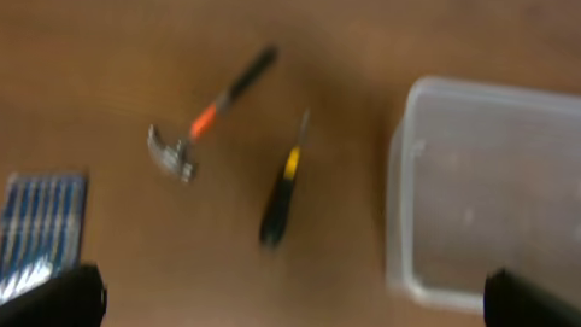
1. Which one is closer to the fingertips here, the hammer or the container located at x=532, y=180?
The hammer.
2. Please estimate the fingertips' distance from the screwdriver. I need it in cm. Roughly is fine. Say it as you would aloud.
Twenty-nine centimetres.
